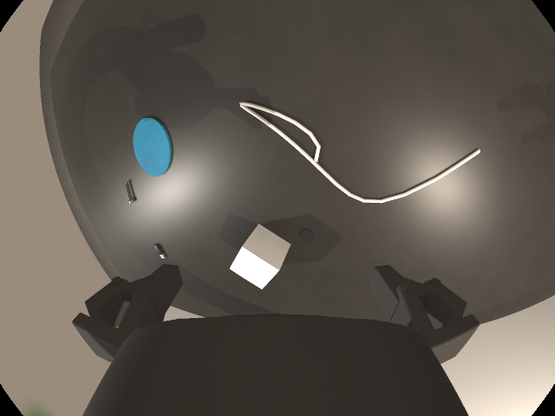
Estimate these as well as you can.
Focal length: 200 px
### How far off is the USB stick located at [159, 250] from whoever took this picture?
397 millimetres

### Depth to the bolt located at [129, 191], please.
343 millimetres

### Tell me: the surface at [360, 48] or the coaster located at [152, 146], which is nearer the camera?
The surface at [360, 48]

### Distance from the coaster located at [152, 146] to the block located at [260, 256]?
240 millimetres

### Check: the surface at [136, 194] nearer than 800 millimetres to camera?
Yes

